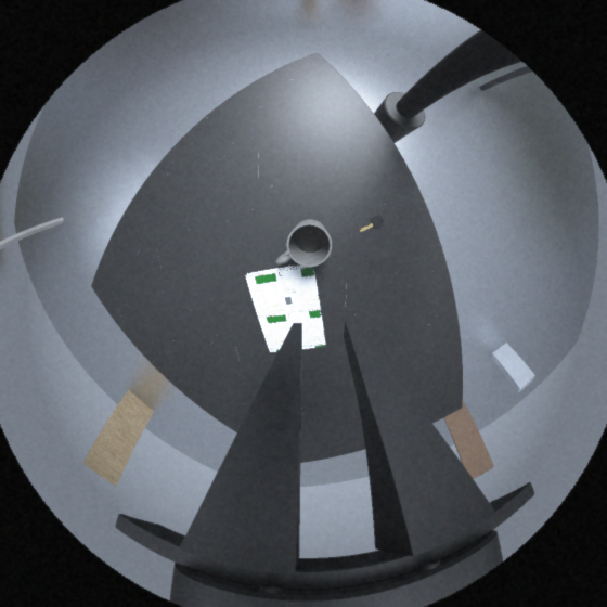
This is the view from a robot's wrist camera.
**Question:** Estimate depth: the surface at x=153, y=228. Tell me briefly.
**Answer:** Somewhere near 37.1 cm.

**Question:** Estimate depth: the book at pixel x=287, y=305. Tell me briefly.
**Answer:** Somewhere near 43.9 cm.

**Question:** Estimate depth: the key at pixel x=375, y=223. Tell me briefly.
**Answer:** Somewhere near 35.7 cm.

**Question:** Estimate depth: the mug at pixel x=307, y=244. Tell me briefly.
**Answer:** Somewhere near 38.3 cm.

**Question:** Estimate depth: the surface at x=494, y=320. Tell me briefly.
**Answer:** Somewhere near 118.7 cm.

